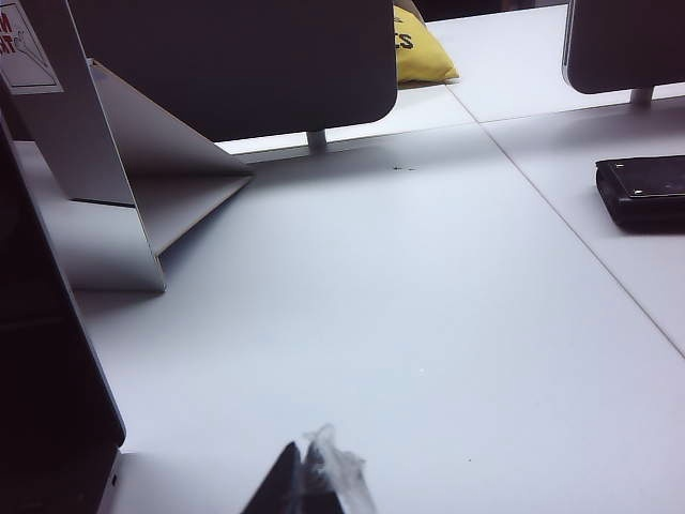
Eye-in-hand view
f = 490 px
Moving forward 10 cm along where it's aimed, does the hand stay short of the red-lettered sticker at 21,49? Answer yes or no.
Yes
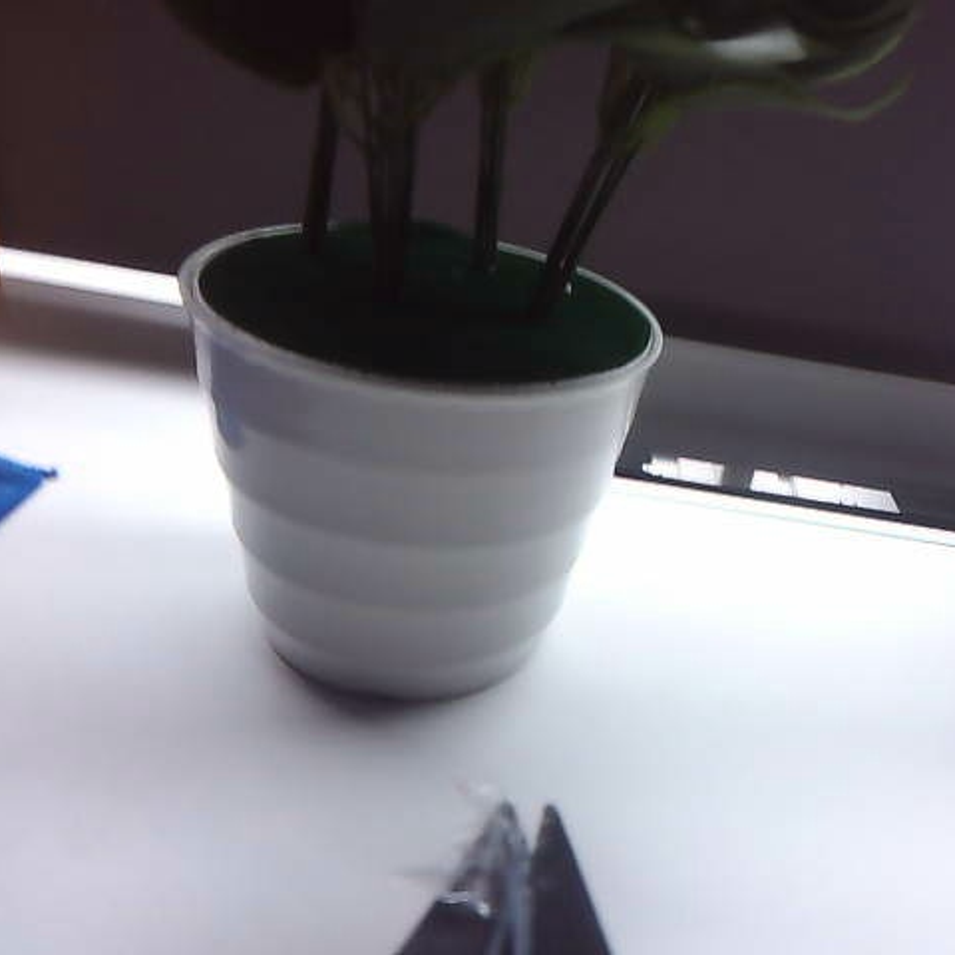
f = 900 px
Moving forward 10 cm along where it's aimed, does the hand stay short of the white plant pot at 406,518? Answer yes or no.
Yes
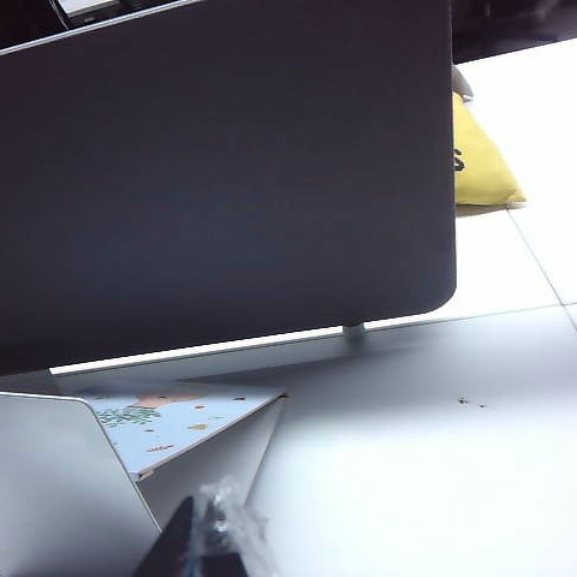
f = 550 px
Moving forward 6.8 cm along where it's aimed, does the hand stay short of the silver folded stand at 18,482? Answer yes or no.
Yes
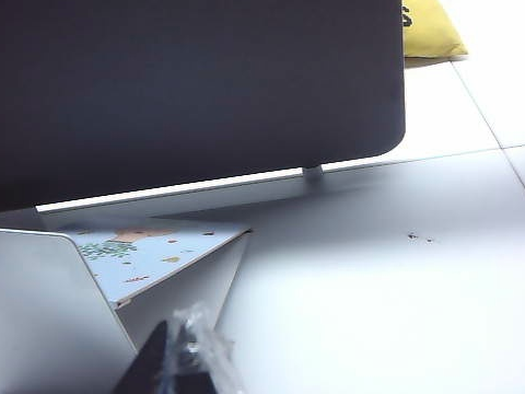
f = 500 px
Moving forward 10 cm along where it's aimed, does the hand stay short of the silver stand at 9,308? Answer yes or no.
Yes
